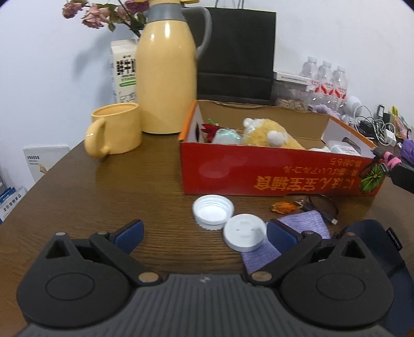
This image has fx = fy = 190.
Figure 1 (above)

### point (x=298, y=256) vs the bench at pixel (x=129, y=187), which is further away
the bench at pixel (x=129, y=187)

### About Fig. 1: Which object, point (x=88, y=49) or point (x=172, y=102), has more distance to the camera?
point (x=88, y=49)

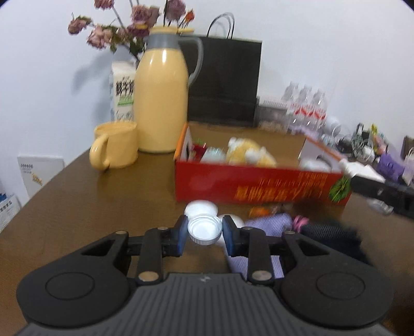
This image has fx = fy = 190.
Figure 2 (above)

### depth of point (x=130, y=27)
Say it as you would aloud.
three hundred sixty-three millimetres

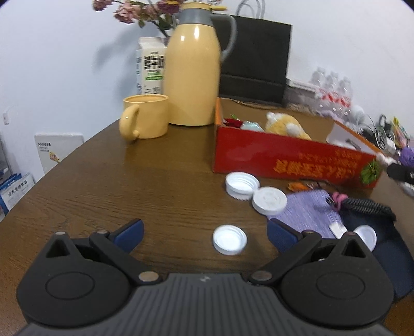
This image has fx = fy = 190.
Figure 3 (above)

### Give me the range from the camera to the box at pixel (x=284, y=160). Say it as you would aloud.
two hundred fifty-two millimetres

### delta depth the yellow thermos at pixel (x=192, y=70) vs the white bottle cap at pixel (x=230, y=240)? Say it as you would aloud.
two hundred thirteen millimetres

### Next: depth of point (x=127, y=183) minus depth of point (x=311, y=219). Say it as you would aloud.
sixty-three millimetres

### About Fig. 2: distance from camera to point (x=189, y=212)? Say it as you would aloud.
two hundred thirty-six millimetres

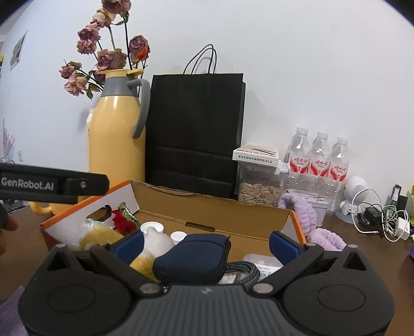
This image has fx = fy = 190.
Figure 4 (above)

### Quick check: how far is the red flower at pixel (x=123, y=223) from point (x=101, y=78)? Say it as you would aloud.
three hundred seventy-eight millimetres

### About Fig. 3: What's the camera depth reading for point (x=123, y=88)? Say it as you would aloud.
six hundred fifty-one millimetres

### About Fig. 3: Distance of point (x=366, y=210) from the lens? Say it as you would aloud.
one hundred fifty-two millimetres

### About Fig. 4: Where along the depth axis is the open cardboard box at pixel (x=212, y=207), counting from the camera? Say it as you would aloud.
three hundred forty-eight millimetres

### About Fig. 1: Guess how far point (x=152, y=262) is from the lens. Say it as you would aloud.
one hundred fifty-four millimetres

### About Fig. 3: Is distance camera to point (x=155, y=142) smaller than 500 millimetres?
yes

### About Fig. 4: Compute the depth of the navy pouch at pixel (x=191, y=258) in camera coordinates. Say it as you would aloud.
one hundred seventy-nine millimetres

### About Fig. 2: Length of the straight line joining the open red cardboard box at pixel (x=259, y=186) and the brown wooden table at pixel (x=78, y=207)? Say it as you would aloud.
two hundred seventy-two millimetres

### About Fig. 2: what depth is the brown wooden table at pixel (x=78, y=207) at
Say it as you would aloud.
two hundred forty-three millimetres

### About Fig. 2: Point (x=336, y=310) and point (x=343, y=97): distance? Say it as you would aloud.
eight hundred seventy-seven millimetres

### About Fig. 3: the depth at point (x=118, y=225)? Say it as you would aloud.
one hundred seventy-seven millimetres

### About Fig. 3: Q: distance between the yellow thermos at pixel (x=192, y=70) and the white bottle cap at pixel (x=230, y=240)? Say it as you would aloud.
three hundred fifty-seven millimetres

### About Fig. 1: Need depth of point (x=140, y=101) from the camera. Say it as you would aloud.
three hundred seventy-five millimetres

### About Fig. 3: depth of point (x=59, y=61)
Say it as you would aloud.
five hundred seventy-six millimetres

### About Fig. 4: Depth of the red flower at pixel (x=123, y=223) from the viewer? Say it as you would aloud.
two hundred ninety-five millimetres

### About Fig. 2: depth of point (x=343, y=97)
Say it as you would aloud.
six hundred twenty-two millimetres

